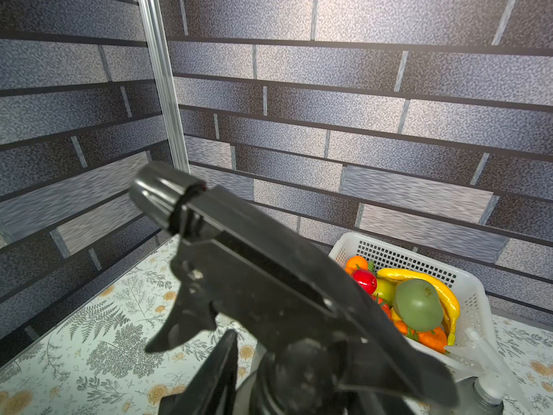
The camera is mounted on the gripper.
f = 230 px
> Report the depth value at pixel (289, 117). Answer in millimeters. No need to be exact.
Approx. 640 mm.
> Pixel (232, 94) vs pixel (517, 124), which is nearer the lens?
Pixel (517, 124).
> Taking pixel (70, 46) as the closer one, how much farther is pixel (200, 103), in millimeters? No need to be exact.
Approx. 215 mm.
